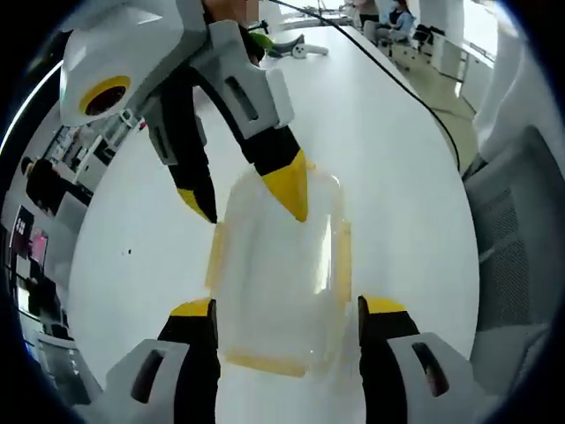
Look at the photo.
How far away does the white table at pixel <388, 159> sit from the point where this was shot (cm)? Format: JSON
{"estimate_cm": 24.2}
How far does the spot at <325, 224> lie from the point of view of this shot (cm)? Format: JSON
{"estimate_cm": 22.1}
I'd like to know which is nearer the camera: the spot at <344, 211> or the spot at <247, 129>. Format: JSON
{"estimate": "spot at <247, 129>"}
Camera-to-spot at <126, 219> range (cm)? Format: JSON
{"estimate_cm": 32.3}
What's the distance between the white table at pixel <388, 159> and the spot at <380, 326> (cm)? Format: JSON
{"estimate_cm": 24.5}
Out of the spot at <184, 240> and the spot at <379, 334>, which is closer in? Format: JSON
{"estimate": "spot at <379, 334>"}
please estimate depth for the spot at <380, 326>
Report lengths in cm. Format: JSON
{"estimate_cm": 6.7}
